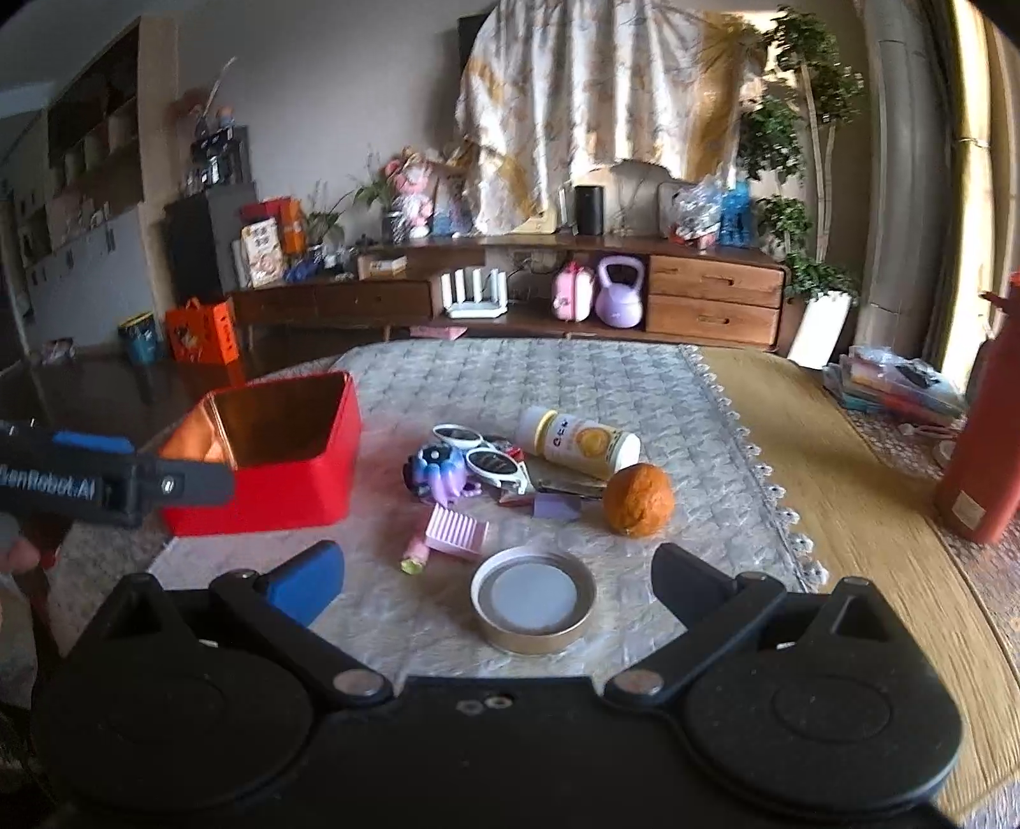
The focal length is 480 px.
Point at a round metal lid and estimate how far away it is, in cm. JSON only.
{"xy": [534, 600], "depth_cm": 27.7}
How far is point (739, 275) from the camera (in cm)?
146.8
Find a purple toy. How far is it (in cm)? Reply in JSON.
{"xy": [440, 476], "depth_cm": 36.1}
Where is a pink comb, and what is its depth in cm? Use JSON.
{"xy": [450, 533], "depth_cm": 34.1}
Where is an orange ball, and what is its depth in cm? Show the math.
Pixel: (638, 499)
Endpoints: (638, 463), (638, 538)
Span in pixels = 538 - 463 = 75 px
True span ≈ 5.4 cm
Distance from the camera = focal length × true span / span in pixels = 480 × 5.4 / 75 = 34.6 cm
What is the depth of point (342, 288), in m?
1.908
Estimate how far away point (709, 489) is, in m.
0.387
